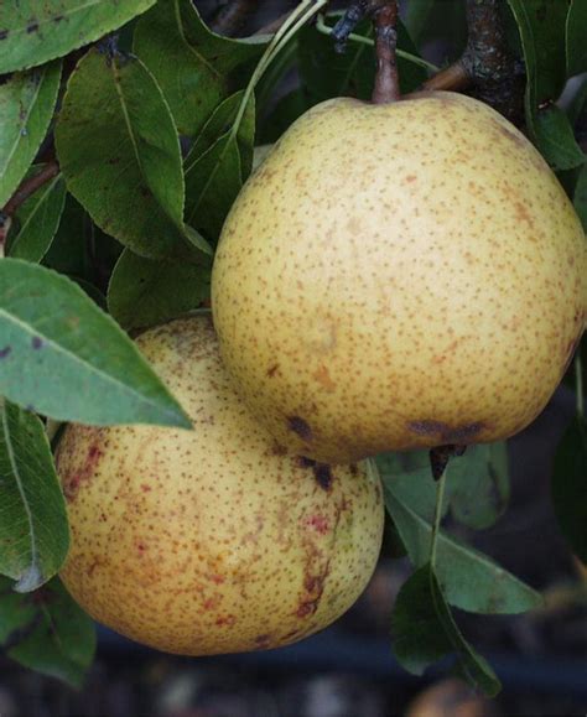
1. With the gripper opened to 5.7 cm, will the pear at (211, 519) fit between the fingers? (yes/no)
no
